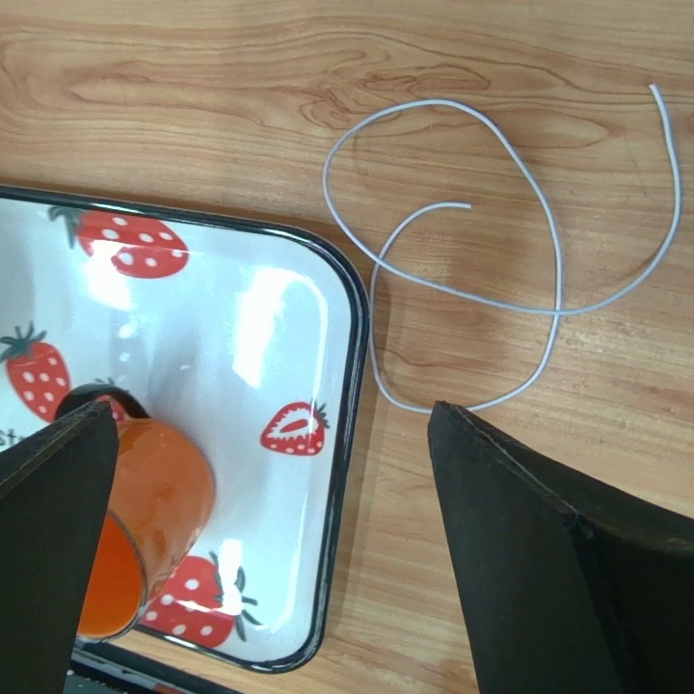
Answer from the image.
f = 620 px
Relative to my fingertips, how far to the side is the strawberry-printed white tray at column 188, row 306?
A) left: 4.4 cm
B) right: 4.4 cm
A
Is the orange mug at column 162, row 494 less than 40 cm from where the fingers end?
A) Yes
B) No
A
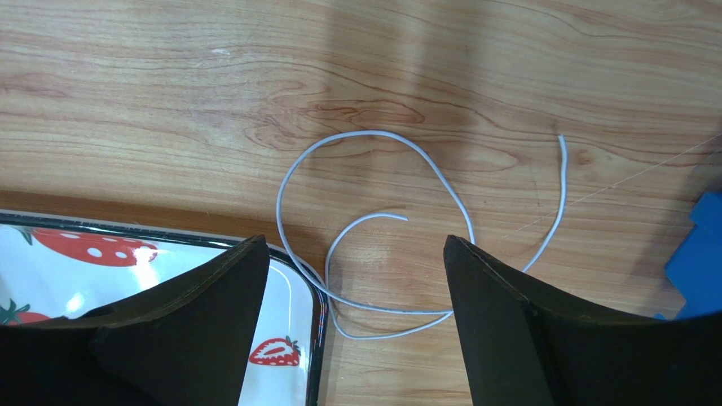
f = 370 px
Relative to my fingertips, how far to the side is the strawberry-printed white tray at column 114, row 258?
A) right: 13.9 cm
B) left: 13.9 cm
B
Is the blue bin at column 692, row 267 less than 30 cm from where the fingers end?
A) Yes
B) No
A
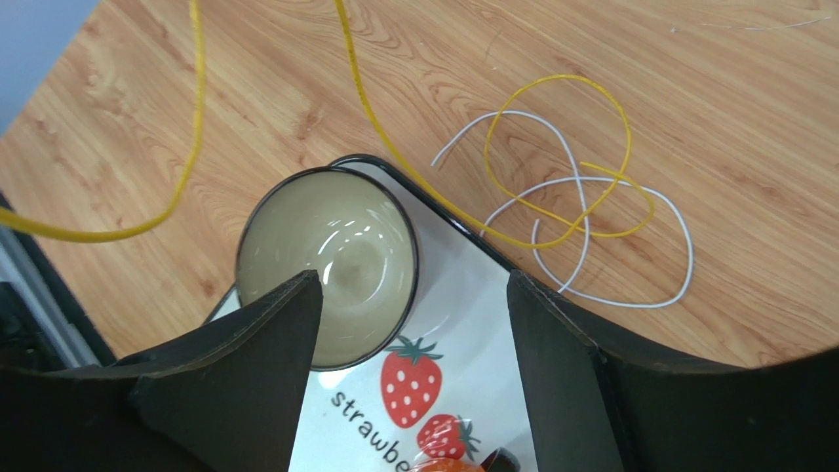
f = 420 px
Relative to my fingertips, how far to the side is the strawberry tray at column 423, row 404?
Right: 0.8 cm
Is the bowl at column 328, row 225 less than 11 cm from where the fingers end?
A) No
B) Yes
A
